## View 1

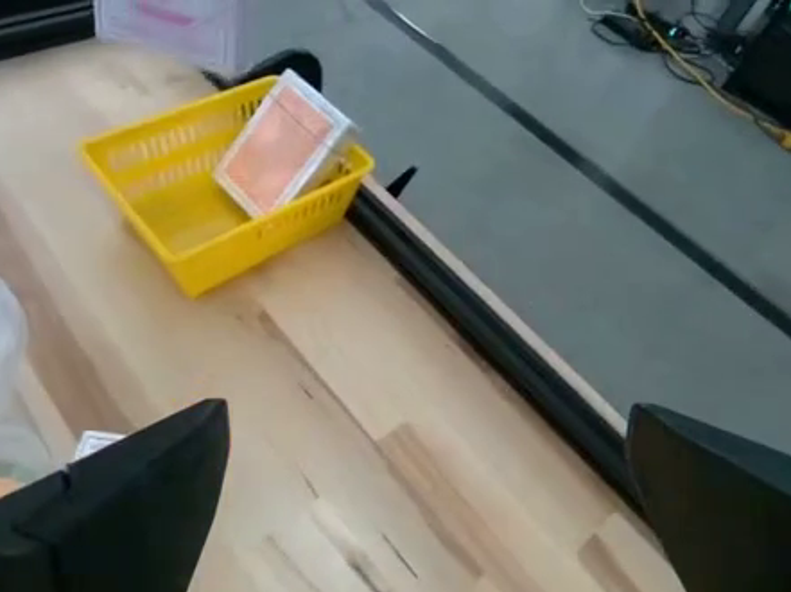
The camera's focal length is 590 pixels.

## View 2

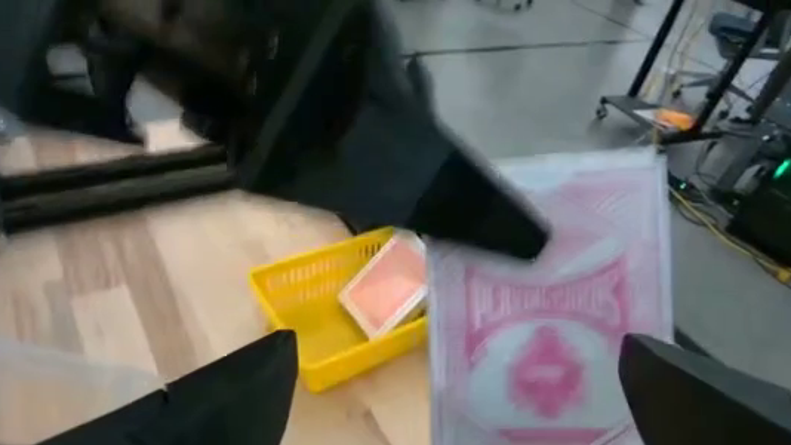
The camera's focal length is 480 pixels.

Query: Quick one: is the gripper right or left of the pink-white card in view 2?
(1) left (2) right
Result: 1
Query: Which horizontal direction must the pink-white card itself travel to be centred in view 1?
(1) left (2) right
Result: 2
